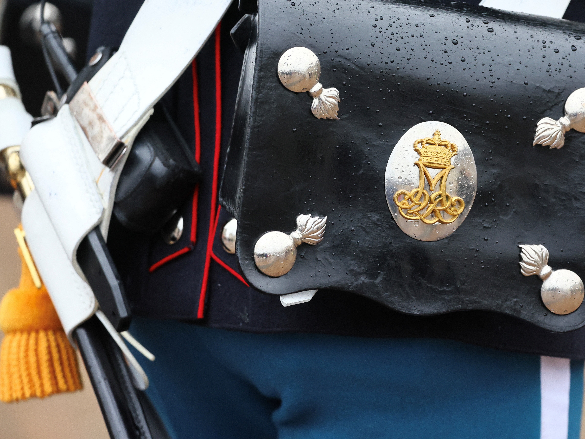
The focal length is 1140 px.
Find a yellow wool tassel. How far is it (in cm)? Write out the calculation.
Location: (34, 345)
Edge pixels: (20, 253), (43, 397)
Apparent size = √((43 − 20)² + (397 − 253)²) = 146 px
Actual size ≈ 9.8 cm
Depth = focal length × actual size / apparent size = 1140 × 9.8 / 146 = 76.5 cm
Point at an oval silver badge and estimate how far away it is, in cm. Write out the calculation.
Location: (431, 181)
Edge pixels: (425, 240), (435, 121)
Apparent size = √((435 − 425)² + (240 − 121)²) = 119 px
Actual size ≈ 6.6 cm
Depth = focal length × actual size / apparent size = 1140 × 6.6 / 119 = 63.2 cm
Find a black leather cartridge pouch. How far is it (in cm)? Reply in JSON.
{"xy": [397, 98], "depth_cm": 62.5}
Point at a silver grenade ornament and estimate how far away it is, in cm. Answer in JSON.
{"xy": [573, 118], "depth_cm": 64.2}
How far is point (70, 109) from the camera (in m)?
0.710
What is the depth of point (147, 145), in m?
0.671
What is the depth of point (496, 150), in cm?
63.9
